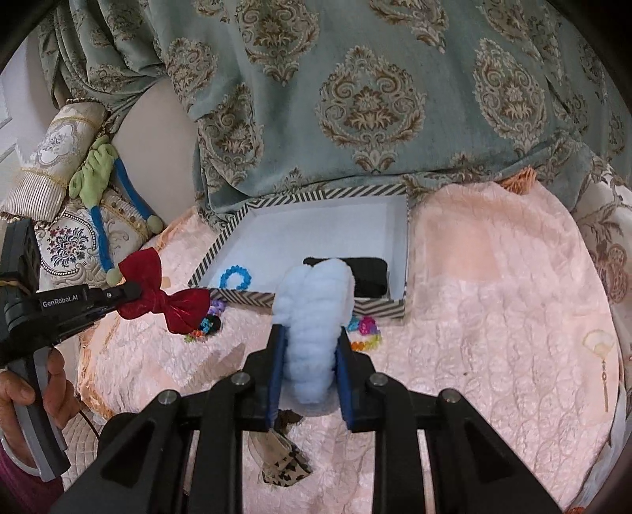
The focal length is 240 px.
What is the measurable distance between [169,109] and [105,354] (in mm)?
670

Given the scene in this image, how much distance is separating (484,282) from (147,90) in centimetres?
100.0

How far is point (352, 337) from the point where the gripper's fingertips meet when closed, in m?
0.13

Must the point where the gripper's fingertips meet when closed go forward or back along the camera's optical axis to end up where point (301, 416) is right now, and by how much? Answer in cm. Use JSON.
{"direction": "forward", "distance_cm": 6.2}

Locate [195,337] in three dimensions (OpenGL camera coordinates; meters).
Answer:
(-0.161, -0.098, -0.318)

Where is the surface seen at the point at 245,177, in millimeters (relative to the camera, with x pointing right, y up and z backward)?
(-136, 211, -513)

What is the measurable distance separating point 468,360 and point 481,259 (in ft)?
0.46

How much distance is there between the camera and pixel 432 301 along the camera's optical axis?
239 mm

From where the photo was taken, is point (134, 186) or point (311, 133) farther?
point (134, 186)

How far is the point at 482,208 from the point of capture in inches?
11.32

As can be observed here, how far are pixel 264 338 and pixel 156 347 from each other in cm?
19.4

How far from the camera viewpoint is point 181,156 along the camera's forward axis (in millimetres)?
605

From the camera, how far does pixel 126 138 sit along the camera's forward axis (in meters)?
0.62

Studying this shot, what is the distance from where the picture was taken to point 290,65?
0.36 m

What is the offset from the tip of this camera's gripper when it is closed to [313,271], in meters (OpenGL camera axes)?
(0.003, 0.036, -0.002)

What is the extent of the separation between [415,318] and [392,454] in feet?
0.70

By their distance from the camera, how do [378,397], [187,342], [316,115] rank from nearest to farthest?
[378,397] < [187,342] < [316,115]

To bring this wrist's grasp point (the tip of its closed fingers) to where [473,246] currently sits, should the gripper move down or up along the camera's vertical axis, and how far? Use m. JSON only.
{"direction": "up", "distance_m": 0.067}

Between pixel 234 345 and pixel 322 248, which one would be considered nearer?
pixel 234 345

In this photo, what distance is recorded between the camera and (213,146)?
467 millimetres

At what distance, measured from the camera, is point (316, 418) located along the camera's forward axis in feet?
0.63

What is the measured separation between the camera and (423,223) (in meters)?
0.33

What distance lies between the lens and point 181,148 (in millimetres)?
586

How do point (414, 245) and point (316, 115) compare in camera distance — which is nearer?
point (414, 245)

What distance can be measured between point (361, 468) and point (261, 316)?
0.723ft

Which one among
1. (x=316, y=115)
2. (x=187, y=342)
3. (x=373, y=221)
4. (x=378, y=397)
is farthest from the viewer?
(x=316, y=115)

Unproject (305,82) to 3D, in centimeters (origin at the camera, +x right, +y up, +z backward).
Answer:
(0.1, 37.2, -37.6)
